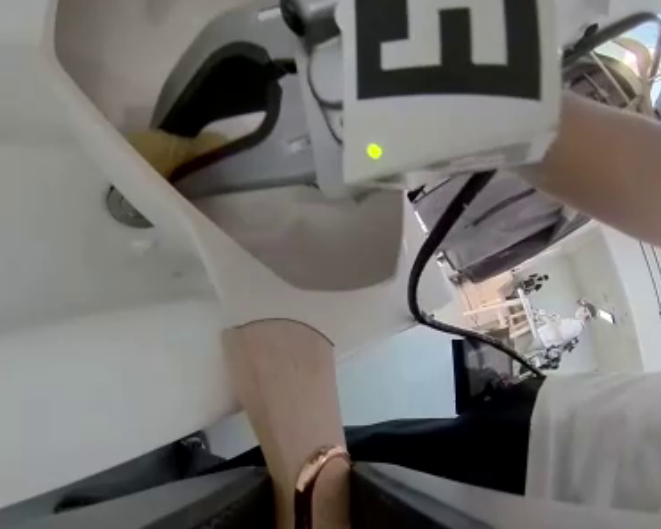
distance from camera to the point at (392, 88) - 0.08 m.
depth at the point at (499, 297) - 2.75 m.
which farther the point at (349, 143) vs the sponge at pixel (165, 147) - The sponge at pixel (165, 147).
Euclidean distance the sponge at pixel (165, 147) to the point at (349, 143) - 0.11 m.
